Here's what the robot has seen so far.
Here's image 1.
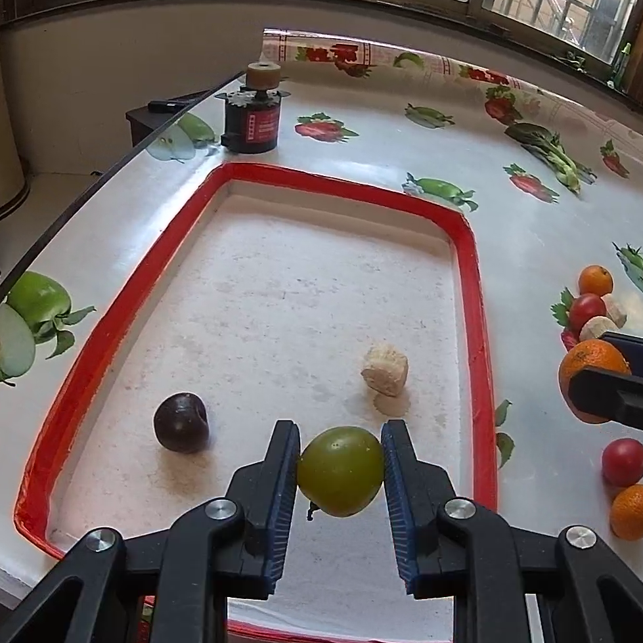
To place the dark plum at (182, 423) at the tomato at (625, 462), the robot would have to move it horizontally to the right in the image.
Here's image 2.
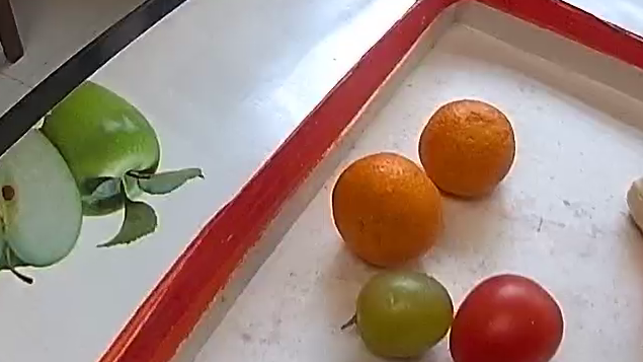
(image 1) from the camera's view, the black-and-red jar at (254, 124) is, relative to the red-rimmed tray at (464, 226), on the left.
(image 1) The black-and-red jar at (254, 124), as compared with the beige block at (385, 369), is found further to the left in the image.
